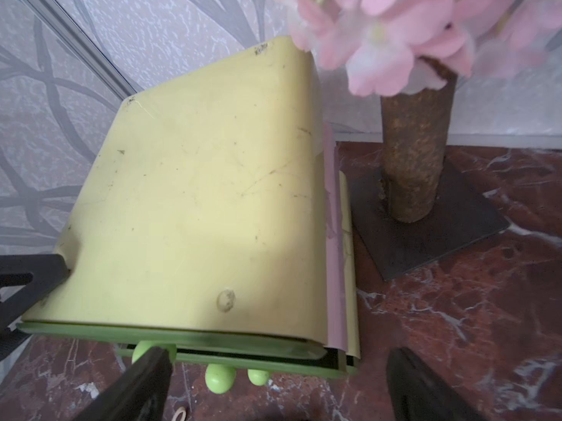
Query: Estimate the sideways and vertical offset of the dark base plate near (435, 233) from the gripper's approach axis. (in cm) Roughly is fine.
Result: right by 18 cm, then down by 7 cm
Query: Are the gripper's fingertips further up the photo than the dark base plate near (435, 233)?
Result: no
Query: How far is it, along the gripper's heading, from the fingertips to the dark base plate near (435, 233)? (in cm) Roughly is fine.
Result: 20 cm
